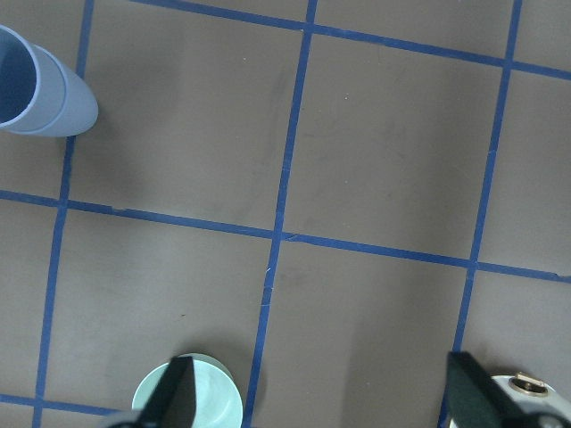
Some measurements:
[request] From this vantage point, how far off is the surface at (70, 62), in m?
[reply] Maybe 0.460 metres.
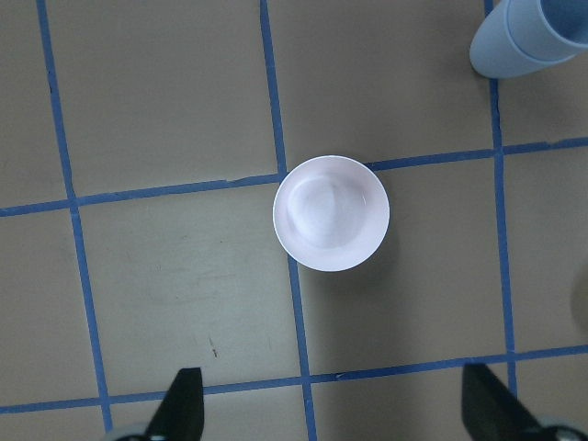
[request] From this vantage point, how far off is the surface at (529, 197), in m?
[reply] Maybe 0.477 metres.
